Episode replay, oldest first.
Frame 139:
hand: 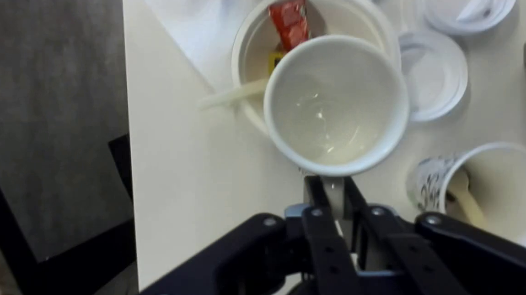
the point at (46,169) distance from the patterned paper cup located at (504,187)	1.38 m
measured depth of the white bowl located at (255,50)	0.32 m
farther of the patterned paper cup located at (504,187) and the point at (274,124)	the patterned paper cup located at (504,187)
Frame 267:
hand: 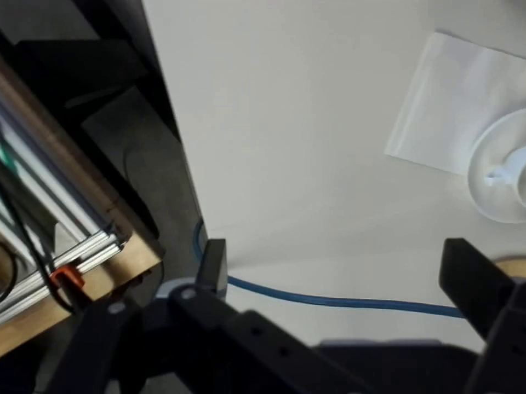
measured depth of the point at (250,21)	0.37 m
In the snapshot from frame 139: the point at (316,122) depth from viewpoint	0.18 m
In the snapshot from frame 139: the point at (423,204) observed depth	0.31 m
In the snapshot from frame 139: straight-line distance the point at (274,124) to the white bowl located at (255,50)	0.18 m
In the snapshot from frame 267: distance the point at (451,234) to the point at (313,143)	0.20 m
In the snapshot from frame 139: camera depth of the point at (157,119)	0.36 m
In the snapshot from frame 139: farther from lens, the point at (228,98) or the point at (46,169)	the point at (46,169)
